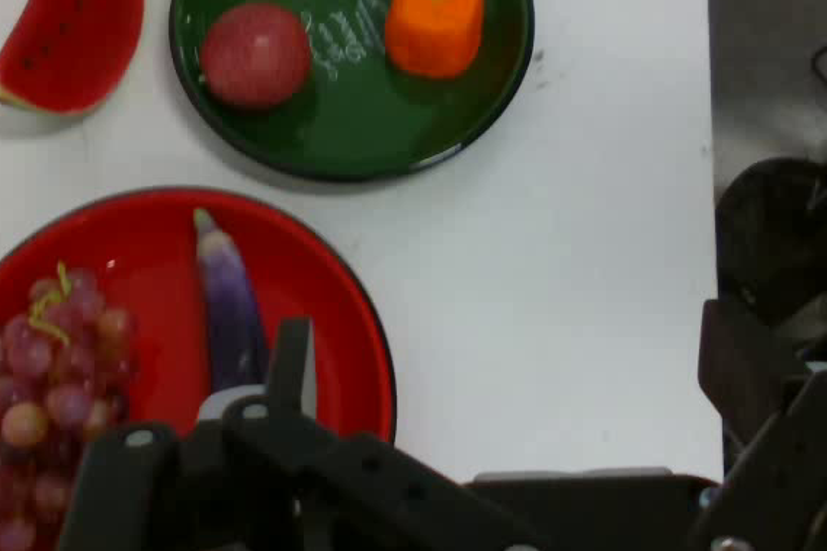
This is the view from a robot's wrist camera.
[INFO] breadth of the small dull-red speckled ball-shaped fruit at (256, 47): 64 millimetres
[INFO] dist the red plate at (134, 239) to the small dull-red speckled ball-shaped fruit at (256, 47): 131 millimetres
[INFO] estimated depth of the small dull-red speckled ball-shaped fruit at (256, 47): 503 millimetres
